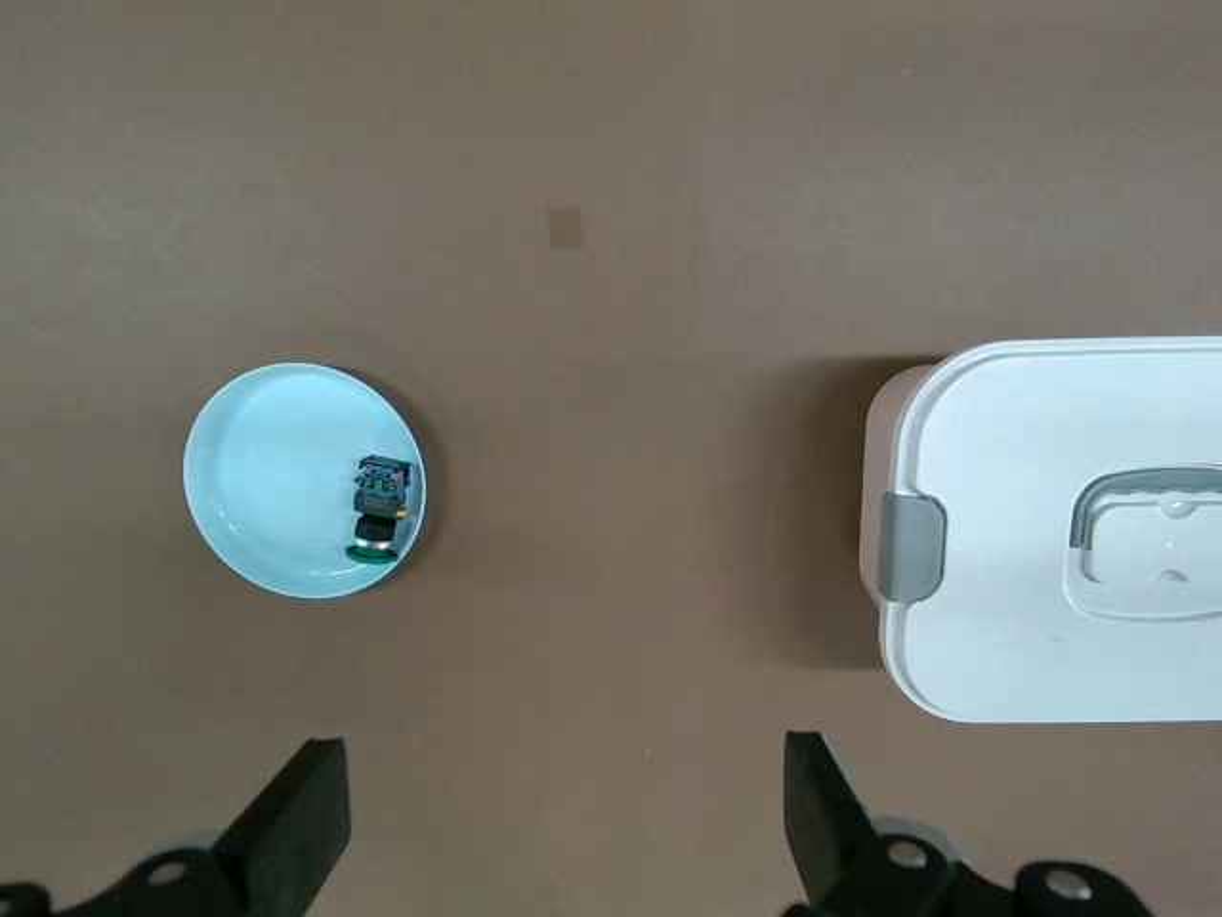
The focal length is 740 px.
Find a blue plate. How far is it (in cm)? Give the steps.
Pixel: (277, 444)
Endpoints: (217, 393), (393, 569)
Size in pixels = √((393 − 217)² + (569 − 393)²) = 249 px
Actual size ≈ 18.6 cm
Distance from the camera = focal length × actual size ÷ size in pixels = 740 × 18.6 ÷ 249 = 55.3 cm
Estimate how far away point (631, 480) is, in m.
0.58
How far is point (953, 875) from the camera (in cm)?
10.0
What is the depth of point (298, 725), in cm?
62.6
